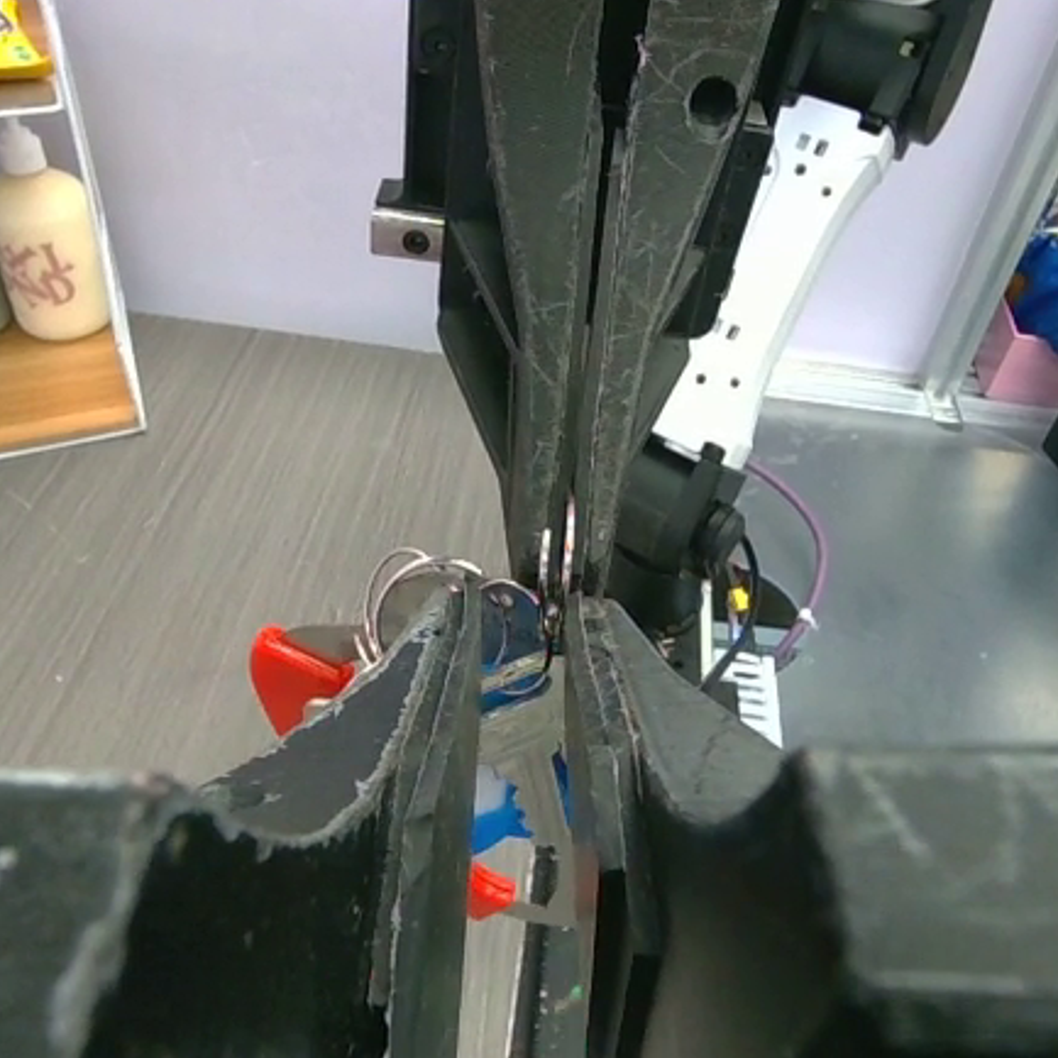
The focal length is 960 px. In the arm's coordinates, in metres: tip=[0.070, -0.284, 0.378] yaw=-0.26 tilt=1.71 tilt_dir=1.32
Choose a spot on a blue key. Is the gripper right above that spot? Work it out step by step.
Blue key: at (514, 643)
Where the gripper would land: (522, 650)
Error right in the picture ≈ -0.002 m
Error up in the picture ≈ -0.001 m
Picture right, in the arm's axes = (cos(yaw), sin(yaw)) = (cos(-0.26), sin(-0.26)) = (0.966, -0.257)
Picture up, in the arm's axes = (-sin(yaw), cos(yaw)) = (0.257, 0.966)
Move = error right * picture right + error up * picture up = -0.002 * (0.966, -0.257) + (-0.001) * (0.257, 0.966) = (-0.002, 0.000) m
Target = tip + move = (0.070, -0.284) + (-0.002, 0.000) = (0.068, -0.284) m
Length of the move = sqrt((-0.002)^2 + 0.000^2) = 0.002 m
Lined up (within 0.02 m)? 0.002 < 0.02, so yes
